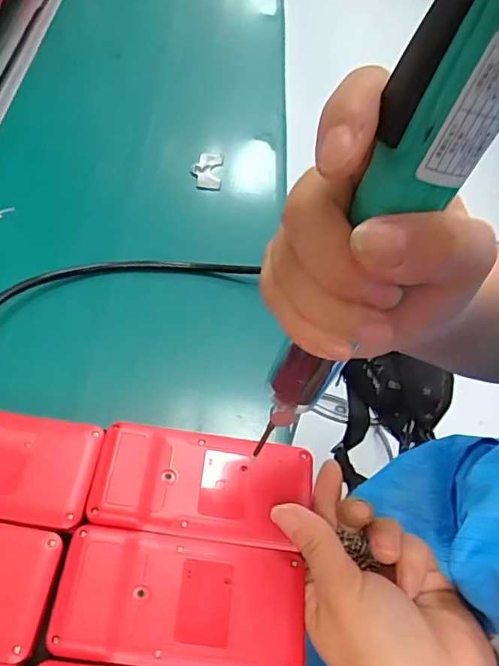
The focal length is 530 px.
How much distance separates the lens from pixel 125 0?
3.526ft

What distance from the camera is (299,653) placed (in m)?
0.23

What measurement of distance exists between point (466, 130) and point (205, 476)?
0.667 ft

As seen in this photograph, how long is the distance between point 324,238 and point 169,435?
16.5 cm

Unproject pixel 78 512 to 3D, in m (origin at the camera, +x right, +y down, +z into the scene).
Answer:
(-0.090, 0.095, 0.263)

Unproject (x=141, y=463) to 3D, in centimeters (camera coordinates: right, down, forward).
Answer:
(-6.0, 7.3, 28.4)

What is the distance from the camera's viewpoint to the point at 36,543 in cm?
25.2

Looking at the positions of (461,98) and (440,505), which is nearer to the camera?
(461,98)

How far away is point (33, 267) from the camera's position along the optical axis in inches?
37.92

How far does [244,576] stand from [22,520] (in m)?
0.12

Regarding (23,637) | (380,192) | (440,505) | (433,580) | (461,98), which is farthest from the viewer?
(440,505)

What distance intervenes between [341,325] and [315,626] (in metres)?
0.15

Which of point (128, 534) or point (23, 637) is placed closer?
point (23, 637)

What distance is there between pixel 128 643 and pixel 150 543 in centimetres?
4.8

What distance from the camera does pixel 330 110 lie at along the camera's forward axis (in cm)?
16.0

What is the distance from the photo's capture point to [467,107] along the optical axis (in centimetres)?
15.5

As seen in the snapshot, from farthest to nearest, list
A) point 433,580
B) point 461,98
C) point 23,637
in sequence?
point 433,580 > point 23,637 > point 461,98

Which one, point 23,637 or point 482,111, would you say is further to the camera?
point 23,637

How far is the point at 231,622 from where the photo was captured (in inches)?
9.45

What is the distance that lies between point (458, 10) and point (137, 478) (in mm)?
236

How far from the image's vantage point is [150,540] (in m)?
0.26

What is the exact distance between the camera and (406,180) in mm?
169

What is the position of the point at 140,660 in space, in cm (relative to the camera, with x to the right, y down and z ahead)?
(-5.0, 15.1, 22.5)
